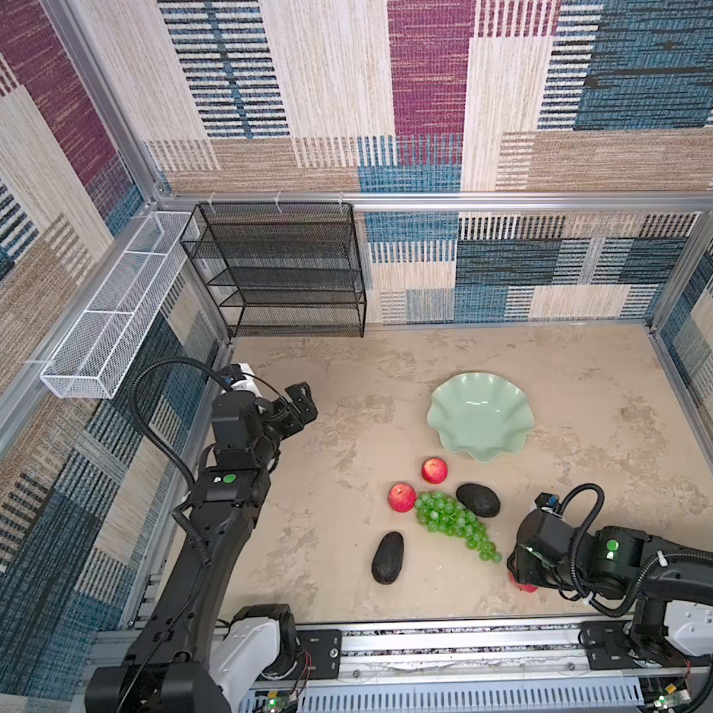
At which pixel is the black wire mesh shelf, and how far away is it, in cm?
(264, 268), 112.5 cm
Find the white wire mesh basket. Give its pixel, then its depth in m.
(91, 360), 0.715 m
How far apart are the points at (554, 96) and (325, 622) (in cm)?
103.0
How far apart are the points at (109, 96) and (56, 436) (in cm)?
58.7
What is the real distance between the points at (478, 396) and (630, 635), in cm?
53.7
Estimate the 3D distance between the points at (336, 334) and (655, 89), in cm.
87.9
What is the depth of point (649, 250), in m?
1.10
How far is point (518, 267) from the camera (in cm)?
114.4
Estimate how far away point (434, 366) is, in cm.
115.3
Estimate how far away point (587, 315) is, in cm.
126.4
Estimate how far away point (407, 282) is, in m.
1.17
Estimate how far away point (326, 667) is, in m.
0.74
